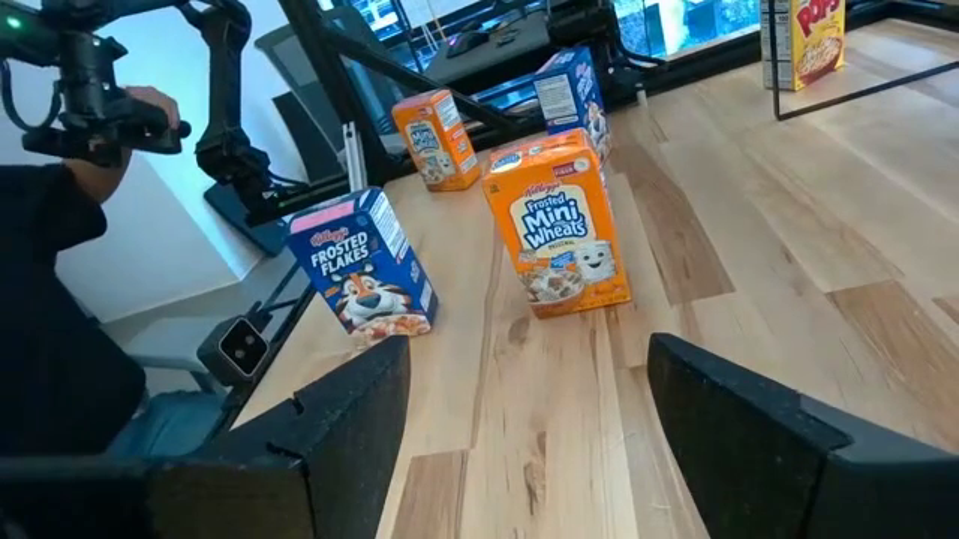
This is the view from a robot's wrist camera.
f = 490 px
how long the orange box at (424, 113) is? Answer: 5.0 in
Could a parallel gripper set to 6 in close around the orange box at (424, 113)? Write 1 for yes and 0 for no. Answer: 1
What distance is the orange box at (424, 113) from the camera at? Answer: 23.7 in
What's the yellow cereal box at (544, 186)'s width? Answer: 2.9 in
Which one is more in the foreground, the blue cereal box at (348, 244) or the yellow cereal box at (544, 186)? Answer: the yellow cereal box
